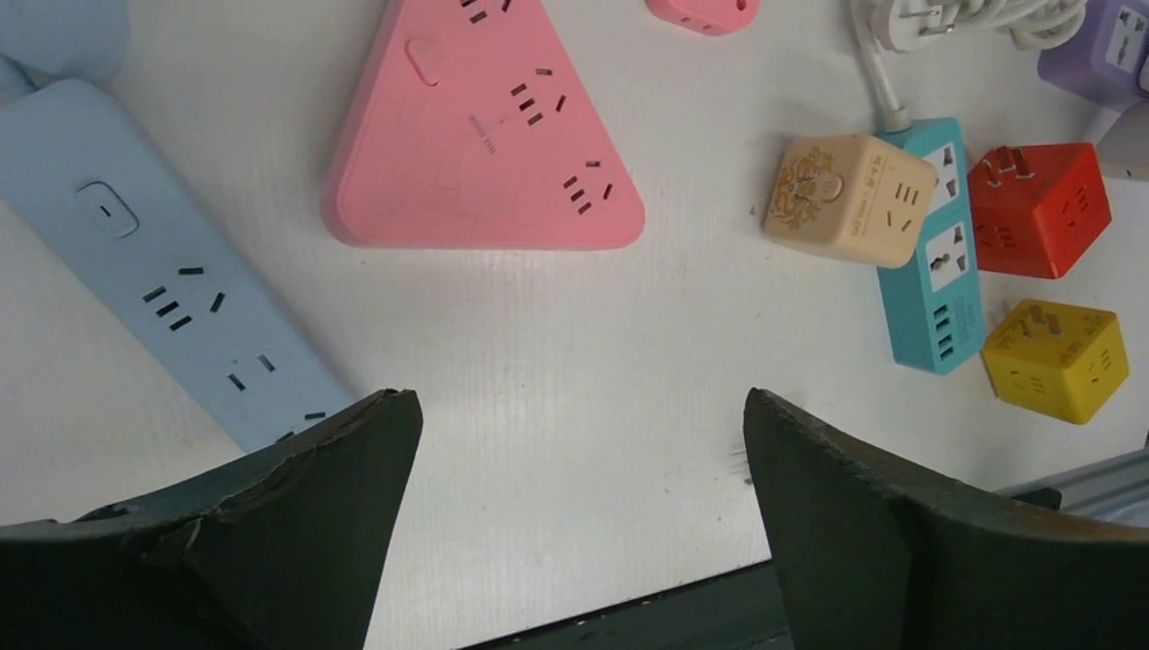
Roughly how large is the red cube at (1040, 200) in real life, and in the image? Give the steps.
Real size ≈ 7.9 cm
Opposite edges: (1036, 146), (1046, 277)
Apparent size = √((1046 - 1036)² + (277 - 146)²) = 131 px
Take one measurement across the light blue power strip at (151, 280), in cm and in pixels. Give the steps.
Real size ≈ 4.4 cm
Opposite edges: (117, 314), (210, 223)
Apparent size = √((210 - 117)² + (314 - 223)²) = 130 px
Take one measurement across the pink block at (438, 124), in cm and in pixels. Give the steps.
Real size ≈ 10.3 cm
Opposite edges: (346, 124), (602, 124)
Apparent size = 602 - 346 = 256 px
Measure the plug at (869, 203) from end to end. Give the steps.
Real size ≈ 7.8 cm
Opposite edges: (778, 175), (923, 220)
Apparent size = √((923 - 778)² + (220 - 175)²) = 152 px
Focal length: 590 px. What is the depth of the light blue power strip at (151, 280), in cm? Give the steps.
Depth = focal length × real size / apparent size = 590 × 4.4 / 130 = 20.0 cm
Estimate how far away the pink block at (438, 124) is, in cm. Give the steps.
Depth = focal length × real size / apparent size = 590 × 10.3 / 256 = 23.7 cm
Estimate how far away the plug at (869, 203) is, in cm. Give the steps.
Depth = focal length × real size / apparent size = 590 × 7.8 / 152 = 30.3 cm
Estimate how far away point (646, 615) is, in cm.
36.9
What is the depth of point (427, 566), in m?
0.303
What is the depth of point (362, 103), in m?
0.208
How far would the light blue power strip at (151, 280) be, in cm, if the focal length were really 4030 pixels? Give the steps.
Depth = focal length × real size / apparent size = 4030 × 4.4 / 130 = 136.4 cm
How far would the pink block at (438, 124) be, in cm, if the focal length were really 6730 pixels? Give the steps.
Depth = focal length × real size / apparent size = 6730 × 10.3 / 256 = 270.8 cm
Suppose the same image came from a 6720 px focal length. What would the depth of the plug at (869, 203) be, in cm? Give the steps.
Depth = focal length × real size / apparent size = 6720 × 7.8 / 152 = 344.8 cm
